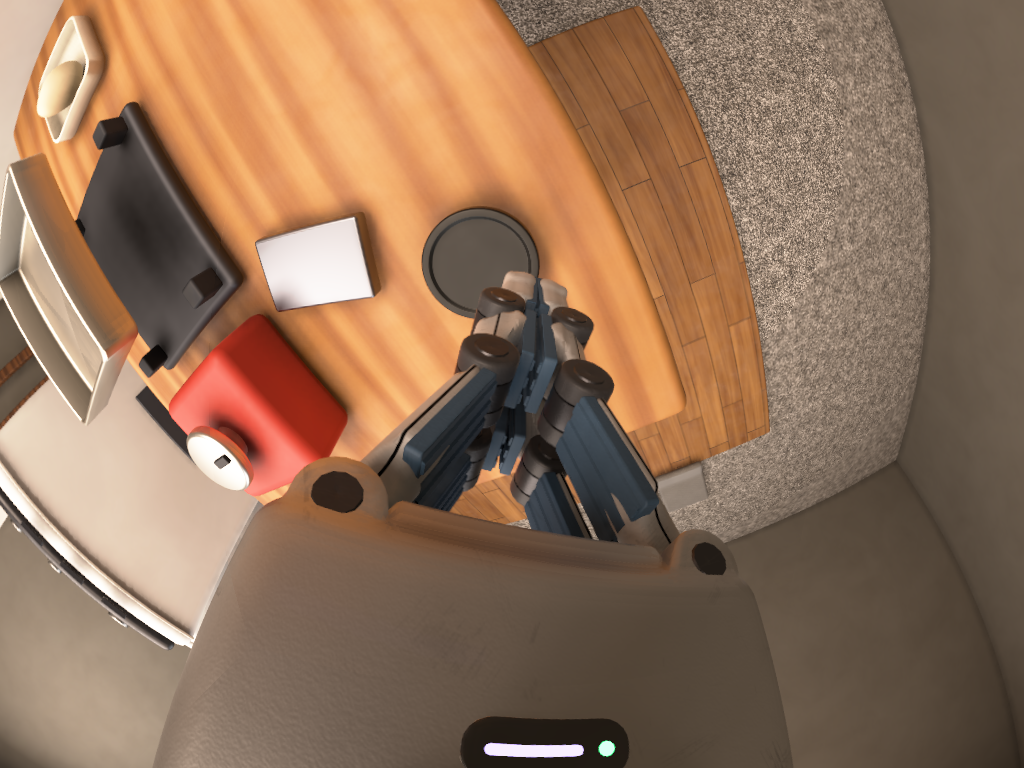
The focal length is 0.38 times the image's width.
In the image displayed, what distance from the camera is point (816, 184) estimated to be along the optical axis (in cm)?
84.0

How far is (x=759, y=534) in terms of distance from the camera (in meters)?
1.86

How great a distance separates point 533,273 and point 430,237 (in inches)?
2.64

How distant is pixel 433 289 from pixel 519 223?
0.07 meters

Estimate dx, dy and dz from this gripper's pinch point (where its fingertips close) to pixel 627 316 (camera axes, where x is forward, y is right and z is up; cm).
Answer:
(11.8, 8.0, 3.4)

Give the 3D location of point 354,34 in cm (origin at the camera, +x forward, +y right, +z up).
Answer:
(15.6, -9.8, 21.8)

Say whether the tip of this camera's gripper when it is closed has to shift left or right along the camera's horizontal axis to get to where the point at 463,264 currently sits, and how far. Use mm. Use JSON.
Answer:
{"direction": "left", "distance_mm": 33}

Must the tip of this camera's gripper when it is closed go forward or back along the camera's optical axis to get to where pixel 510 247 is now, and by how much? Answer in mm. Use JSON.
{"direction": "forward", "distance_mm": 76}

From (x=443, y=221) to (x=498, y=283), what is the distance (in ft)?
0.17

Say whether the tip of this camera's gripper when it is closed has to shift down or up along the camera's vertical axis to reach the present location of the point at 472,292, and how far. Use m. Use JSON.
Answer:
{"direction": "up", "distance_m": 0.045}

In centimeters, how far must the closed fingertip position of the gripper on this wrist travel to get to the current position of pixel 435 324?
14.5

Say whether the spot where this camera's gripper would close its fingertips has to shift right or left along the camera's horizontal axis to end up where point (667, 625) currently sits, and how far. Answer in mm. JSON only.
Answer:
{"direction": "right", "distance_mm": 19}

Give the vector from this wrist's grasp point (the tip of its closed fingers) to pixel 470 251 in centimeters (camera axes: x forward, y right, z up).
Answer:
(7.8, -2.8, 6.7)

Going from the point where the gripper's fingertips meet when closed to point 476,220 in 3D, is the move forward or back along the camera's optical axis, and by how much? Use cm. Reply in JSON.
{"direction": "forward", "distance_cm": 6.7}

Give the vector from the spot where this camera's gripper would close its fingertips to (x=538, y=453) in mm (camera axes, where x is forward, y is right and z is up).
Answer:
(-39, 5, -34)

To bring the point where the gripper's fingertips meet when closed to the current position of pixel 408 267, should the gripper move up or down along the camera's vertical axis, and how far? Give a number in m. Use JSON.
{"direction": "up", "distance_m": 0.066}

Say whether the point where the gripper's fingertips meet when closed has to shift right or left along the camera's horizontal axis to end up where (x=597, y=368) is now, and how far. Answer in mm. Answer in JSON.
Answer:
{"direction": "right", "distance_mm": 19}

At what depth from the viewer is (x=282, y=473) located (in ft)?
0.91

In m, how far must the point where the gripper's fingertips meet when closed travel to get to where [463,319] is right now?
0.14

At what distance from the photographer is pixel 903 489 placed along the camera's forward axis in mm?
1398
